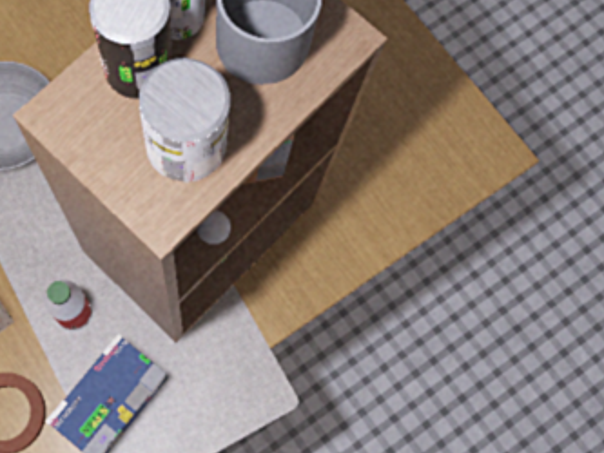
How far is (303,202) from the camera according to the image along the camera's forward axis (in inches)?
53.51

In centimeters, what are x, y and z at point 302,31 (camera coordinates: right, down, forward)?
(0.0, -16.8, 76.9)

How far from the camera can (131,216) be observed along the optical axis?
2.612ft

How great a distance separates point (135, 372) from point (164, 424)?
3.98 inches

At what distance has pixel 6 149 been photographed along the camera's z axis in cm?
134.0

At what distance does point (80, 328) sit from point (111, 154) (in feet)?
1.757

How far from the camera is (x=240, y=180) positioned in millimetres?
817

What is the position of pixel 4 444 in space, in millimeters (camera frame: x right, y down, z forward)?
(-414, 306, 1206)

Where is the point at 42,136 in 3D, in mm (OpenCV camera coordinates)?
(-241, -84, 807)

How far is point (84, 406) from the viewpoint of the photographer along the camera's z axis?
1192mm

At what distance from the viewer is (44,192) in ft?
4.372

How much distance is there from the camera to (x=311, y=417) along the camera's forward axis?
1978 mm

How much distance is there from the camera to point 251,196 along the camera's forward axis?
108.3 cm

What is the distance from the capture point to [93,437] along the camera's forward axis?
118.3 cm
